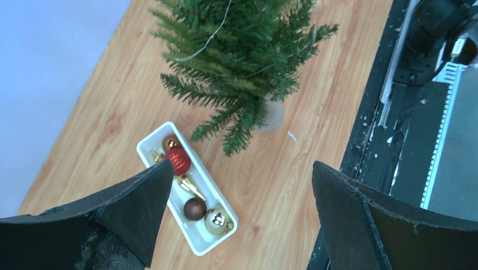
The straight-line distance between the white tray near (203, 241) and the dark brown ball near (194, 209) is 2.6 inches.
In reality, the dark brown ball near (194, 209) is 1.8 inches wide.
